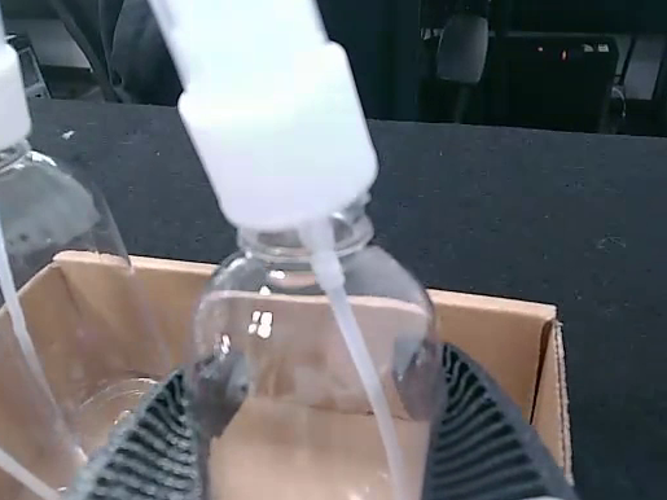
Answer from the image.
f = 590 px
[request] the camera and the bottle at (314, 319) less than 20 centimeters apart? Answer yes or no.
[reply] yes
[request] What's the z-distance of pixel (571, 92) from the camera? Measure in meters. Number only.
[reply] 1.434
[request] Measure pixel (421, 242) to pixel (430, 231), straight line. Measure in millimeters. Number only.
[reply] 9
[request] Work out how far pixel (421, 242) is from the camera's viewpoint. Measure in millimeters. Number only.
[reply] 253
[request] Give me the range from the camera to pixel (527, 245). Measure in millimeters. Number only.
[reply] 246
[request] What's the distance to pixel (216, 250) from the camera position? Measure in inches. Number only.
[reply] 10.2
